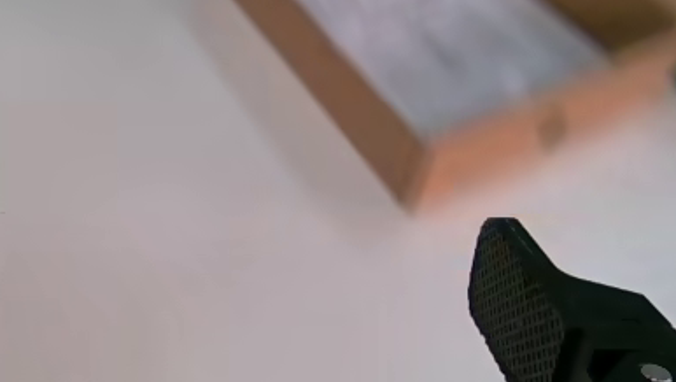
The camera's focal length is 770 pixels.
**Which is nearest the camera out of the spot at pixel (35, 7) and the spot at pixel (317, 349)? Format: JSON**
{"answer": "spot at pixel (317, 349)"}

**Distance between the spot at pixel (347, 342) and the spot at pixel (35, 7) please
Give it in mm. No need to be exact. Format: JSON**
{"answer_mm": 312}

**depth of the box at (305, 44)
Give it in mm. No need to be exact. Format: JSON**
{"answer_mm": 477}

